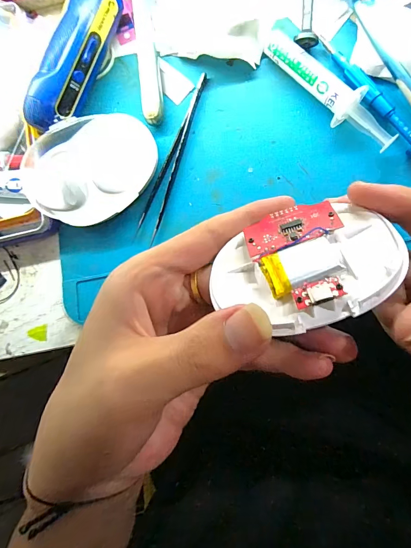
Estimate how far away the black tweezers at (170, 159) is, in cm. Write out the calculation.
Opposite edges: (206, 74), (150, 243)
True span across the view ≈ 12.9 cm
Span in the image = sqrt((206 - 150)^2 + (243 - 74)^2) = 178 px
Focal length ≈ 330 px
Distance = focal length * true span / span in the image = 330 * 12.9 / 178 = 23.9 cm
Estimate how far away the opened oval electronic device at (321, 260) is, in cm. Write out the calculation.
Opposite edges: (210, 299), (402, 238)
True span across the view ≈ 8.6 cm
Span in the image = sqrt((402 - 210)^2 + (299 - 238)^2) = 201 px
Distance = focal length * true span / span in the image = 330 * 8.6 / 201 = 14.1 cm
